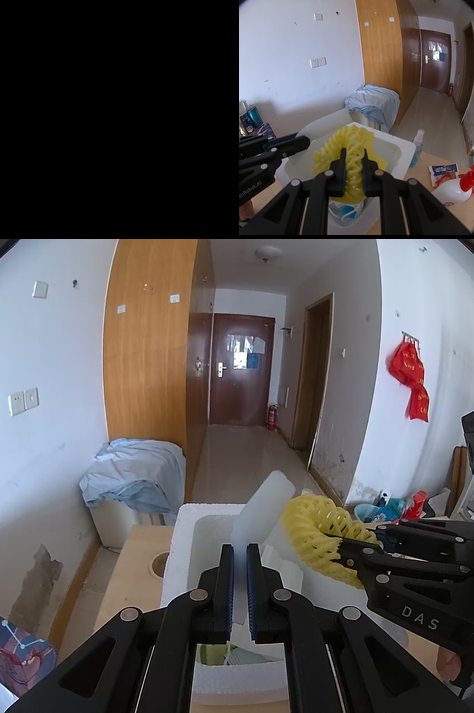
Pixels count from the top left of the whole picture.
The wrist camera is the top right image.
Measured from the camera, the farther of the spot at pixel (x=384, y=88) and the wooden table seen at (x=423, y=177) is the spot at pixel (x=384, y=88).
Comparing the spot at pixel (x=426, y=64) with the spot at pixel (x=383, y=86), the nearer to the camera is the spot at pixel (x=383, y=86).
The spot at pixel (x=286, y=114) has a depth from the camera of 0.83 m.
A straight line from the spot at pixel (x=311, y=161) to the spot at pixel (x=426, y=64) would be 3.85 m long.
